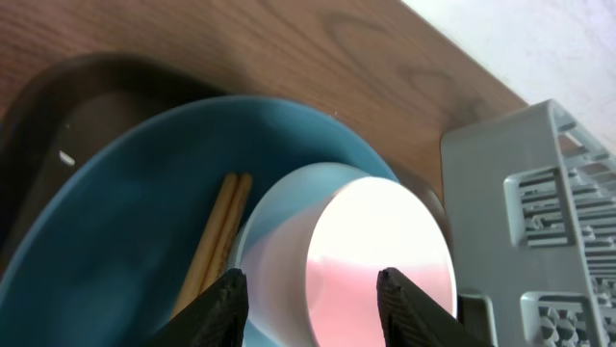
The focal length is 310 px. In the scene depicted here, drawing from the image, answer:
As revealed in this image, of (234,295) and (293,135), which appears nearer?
(234,295)

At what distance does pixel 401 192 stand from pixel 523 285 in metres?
0.186

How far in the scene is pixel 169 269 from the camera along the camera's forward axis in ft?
0.500

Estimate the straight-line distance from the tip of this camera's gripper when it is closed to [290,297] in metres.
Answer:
0.010

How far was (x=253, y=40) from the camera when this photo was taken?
0.226 meters

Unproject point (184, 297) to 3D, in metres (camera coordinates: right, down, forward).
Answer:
(-0.053, 0.051, 0.130)

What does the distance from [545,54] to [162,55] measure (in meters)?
0.492

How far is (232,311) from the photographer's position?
8.5cm

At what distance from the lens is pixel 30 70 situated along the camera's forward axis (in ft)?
0.474

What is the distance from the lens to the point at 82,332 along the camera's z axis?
118mm

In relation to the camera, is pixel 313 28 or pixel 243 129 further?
pixel 313 28

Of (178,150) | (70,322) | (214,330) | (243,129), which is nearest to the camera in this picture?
(214,330)

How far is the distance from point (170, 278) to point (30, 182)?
0.237ft

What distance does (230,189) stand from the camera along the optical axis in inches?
6.68

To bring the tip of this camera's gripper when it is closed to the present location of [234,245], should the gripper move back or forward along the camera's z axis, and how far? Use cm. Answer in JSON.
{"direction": "forward", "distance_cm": 5.7}

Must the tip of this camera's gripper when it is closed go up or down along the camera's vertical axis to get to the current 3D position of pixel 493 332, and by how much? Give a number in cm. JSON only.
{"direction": "down", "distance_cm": 9.0}

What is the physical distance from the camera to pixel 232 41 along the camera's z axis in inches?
8.46

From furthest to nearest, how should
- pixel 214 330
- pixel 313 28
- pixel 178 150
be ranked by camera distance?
pixel 313 28 → pixel 178 150 → pixel 214 330

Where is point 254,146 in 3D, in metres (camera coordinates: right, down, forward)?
(-0.031, -0.015, 0.174)

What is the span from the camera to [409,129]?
12.24 inches

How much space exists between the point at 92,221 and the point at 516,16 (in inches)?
18.76

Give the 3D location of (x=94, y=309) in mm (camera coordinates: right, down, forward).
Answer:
(-85, 54, 123)

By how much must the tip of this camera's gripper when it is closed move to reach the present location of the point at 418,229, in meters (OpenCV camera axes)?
(0.047, -0.010, 0.038)

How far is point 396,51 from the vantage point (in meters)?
0.333

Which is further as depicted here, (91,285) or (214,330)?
(91,285)

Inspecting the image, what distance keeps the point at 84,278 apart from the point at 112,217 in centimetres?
2.4

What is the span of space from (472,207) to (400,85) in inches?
5.48
